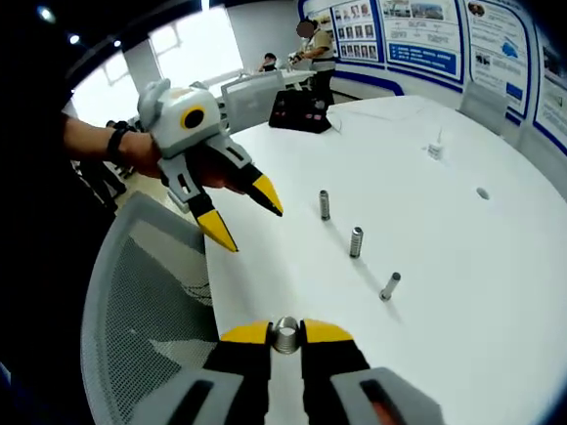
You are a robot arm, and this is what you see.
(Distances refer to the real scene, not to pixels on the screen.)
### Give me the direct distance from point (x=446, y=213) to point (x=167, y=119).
444 mm

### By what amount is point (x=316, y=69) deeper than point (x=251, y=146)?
1323 mm

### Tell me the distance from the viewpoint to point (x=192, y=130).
184 mm

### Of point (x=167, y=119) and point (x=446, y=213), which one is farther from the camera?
point (x=446, y=213)

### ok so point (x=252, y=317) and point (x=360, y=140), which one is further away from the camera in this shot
point (x=360, y=140)

